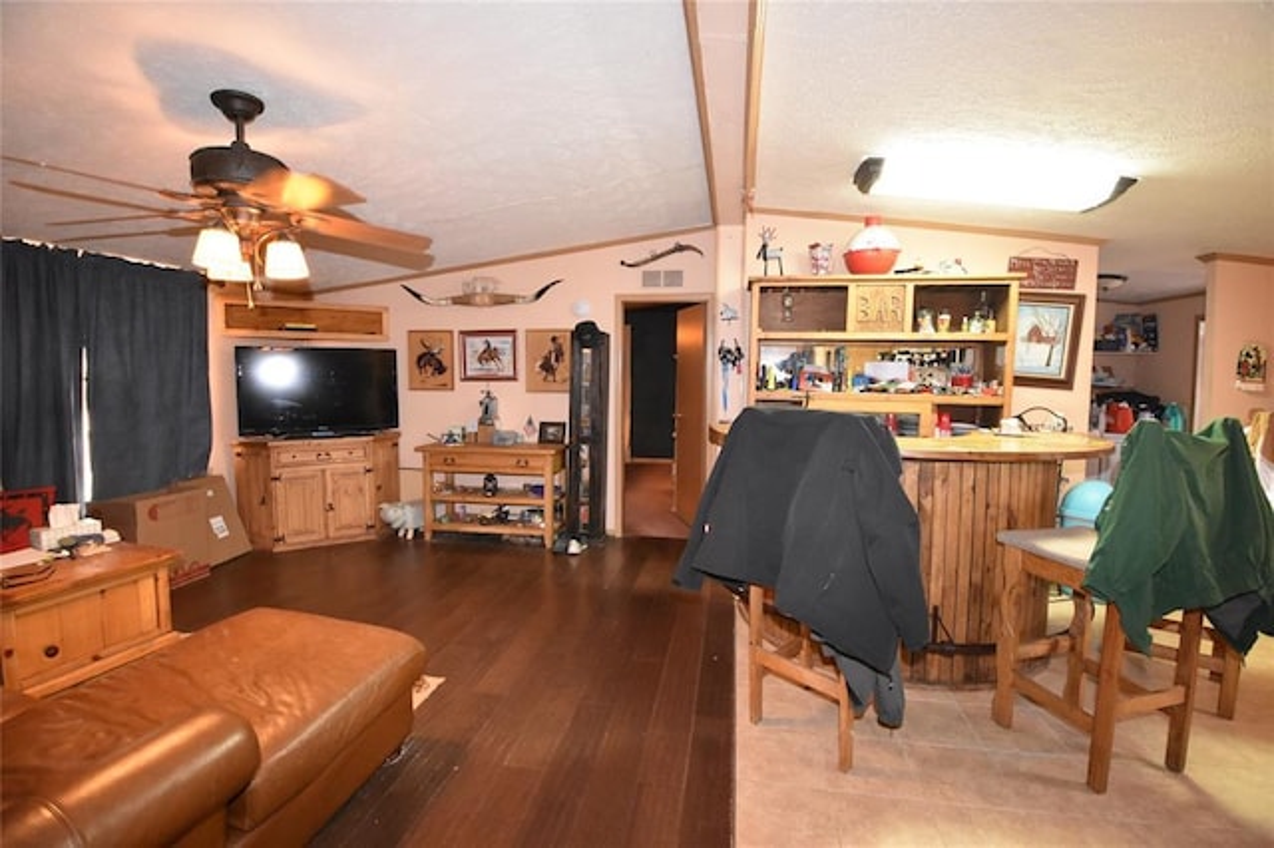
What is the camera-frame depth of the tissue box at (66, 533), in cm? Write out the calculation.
Edge pixels: (31, 542), (102, 525)
Physical size across the line of sight ≈ 36.0 cm
Size in the image = sqrt((102 - 31)^2 + (542 - 525)^2) = 73 px
Focal length ≈ 570 px
Distance = focal length * physical size / size in the image = 570 * 36.0 / 73 = 281.1 cm
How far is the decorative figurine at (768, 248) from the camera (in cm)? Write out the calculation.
Edge pixels: (765, 226), (768, 275)
Physical size across the line of sight ≈ 34.7 cm
Size in the image = sqrt((768 - 765)^2 + (275 - 226)^2) = 49 px
Distance = focal length * physical size / size in the image = 570 * 34.7 / 49 = 403.7 cm
